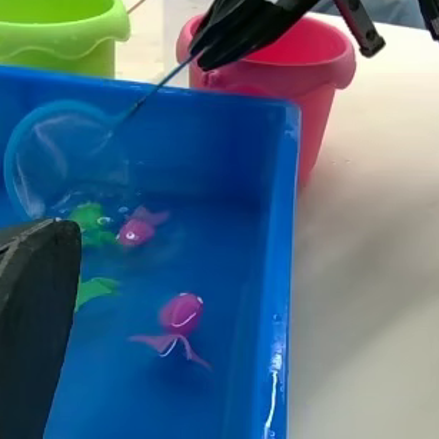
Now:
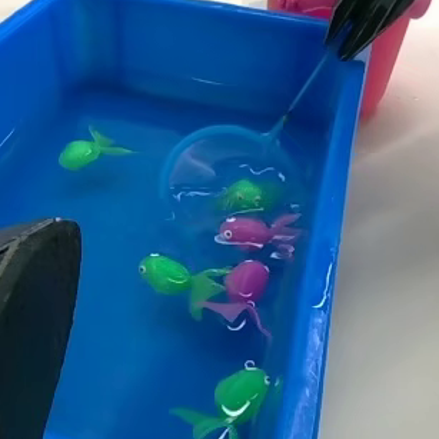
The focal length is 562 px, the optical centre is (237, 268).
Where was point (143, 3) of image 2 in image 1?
[55, 86]
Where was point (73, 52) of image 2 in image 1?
out of view
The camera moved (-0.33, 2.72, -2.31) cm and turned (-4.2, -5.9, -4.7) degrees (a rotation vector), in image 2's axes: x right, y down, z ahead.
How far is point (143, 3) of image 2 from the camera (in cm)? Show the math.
Same point in image 1: (55, 86)
Lens distortion: small
With the camera's turn undone = (55, 86) rotated by (4.2, 5.9, 4.7) degrees = (130, 33)
Disparity in y = 33 − 3 = 30 px
Pixels from centre = 33 − 268 = -235 px
Depth = (focal length × move down − pixels from centre × move ahead) / disparity = (562 × 2.72 − (-235) × (-2.31)) / 30 = (1528.64 − 542.85) / 30 = 985.79 / 30 = 32.9 cm
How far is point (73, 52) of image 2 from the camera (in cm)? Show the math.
Same point in image 1: out of view, so can't triangulate
Depth by eye ≈ 33.5 cm
